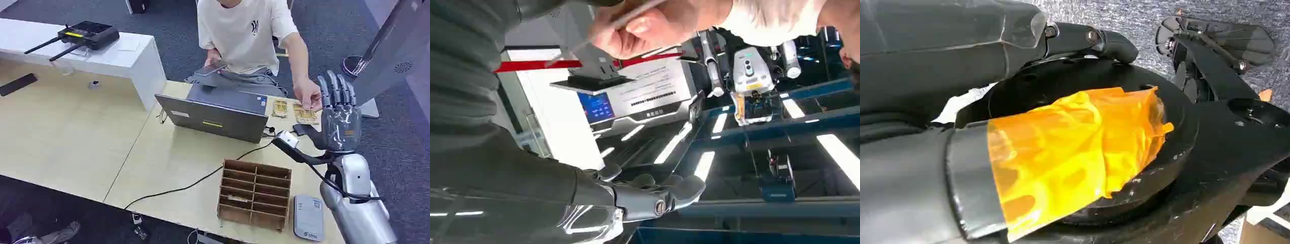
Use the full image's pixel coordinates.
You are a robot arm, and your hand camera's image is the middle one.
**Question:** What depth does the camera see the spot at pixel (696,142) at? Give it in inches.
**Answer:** Maybe 172.9 inches.

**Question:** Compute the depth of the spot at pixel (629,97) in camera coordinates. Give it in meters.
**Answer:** I'd estimate 7.074 meters.

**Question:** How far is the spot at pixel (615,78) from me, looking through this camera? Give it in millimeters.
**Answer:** It's 1385 millimeters away.

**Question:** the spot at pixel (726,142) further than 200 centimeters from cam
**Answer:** yep

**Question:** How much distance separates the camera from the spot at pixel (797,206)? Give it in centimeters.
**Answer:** 196.5 centimeters, roughly.

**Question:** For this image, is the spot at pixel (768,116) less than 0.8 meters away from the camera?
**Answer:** nope

